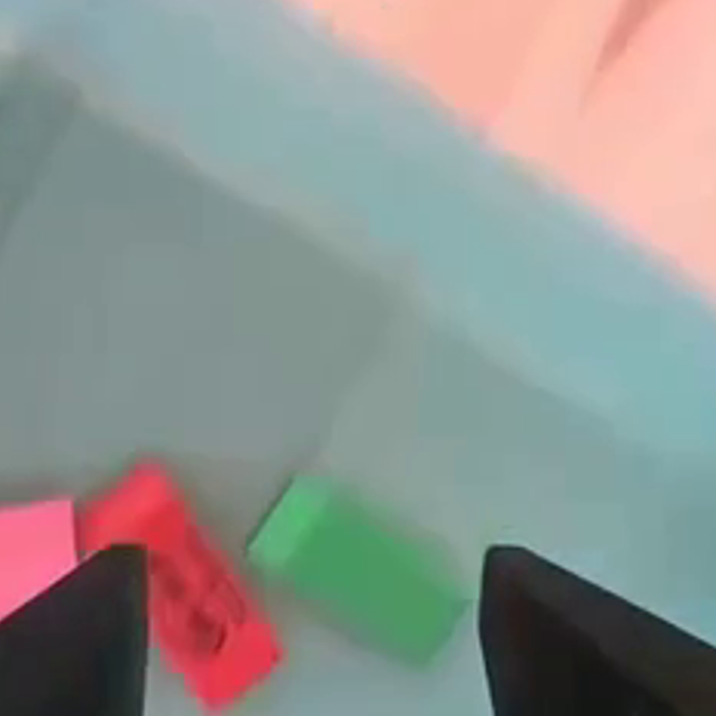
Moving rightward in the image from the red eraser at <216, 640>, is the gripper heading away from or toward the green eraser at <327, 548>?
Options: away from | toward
toward
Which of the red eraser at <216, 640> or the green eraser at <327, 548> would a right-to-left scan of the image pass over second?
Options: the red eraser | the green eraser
the red eraser
